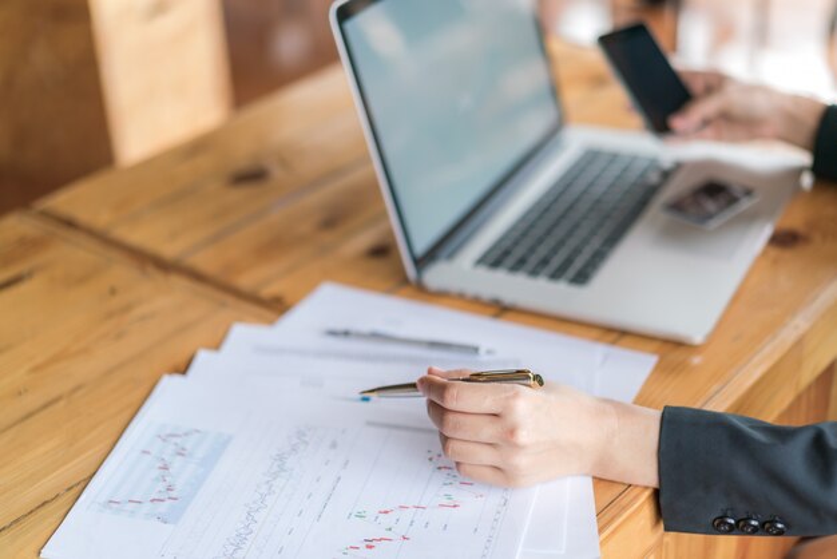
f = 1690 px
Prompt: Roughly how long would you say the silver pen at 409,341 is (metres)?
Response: 0.15 m

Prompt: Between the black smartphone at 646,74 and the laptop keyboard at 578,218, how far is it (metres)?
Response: 0.19 m

